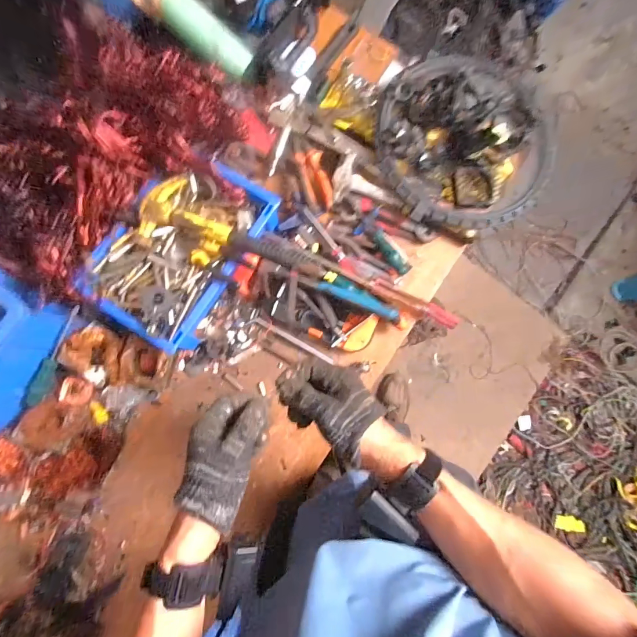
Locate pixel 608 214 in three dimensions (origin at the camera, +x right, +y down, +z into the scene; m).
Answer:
(1.202, -0.430, 1.499)

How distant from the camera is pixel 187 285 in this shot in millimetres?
607

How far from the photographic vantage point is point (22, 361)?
1.840 feet

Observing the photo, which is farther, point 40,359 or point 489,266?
point 489,266

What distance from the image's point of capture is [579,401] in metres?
1.41

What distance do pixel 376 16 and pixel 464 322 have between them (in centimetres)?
139.9

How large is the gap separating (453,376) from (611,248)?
813 millimetres

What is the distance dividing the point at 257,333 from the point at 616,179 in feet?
5.60

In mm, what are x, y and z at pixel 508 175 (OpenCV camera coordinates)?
(377, -284, 718)

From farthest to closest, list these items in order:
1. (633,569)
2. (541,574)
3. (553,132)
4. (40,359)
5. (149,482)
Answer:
(553,132) → (633,569) → (149,482) → (40,359) → (541,574)

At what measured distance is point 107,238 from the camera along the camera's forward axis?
62.3cm

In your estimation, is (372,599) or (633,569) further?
(633,569)

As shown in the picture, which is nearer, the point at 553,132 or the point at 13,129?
the point at 13,129

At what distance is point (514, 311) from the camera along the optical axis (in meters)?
1.47

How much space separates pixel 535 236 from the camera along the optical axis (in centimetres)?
151.9

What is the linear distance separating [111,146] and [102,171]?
5.1 centimetres

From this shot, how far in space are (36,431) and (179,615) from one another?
43.5 cm

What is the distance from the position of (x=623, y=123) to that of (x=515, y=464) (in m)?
1.47

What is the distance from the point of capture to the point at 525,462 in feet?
4.62

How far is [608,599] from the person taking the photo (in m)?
0.31

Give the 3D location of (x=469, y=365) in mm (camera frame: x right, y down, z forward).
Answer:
(615, 190, 1470)

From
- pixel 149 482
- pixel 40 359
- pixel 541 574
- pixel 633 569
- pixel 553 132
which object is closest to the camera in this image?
pixel 541 574

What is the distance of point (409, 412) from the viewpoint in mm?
1412
